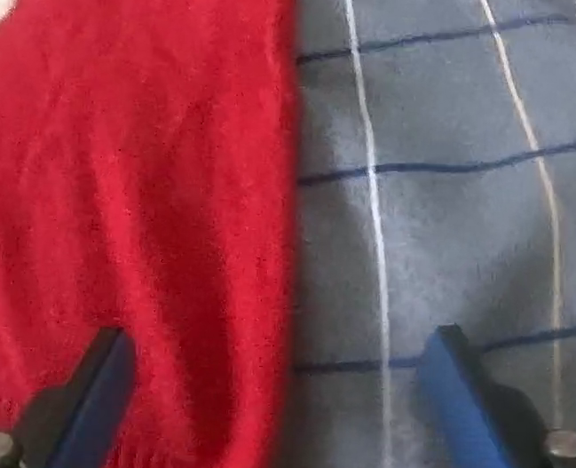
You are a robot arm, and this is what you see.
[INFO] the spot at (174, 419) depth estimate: 5.4 inches.
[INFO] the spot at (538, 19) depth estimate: 6.6 inches.
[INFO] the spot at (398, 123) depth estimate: 6.3 inches.
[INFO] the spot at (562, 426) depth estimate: 5.1 inches.
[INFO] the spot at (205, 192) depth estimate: 6.1 inches.
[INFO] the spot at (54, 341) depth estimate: 5.7 inches.
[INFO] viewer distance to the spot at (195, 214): 6.0 inches.
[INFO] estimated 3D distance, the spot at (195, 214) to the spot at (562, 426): 4.7 inches.
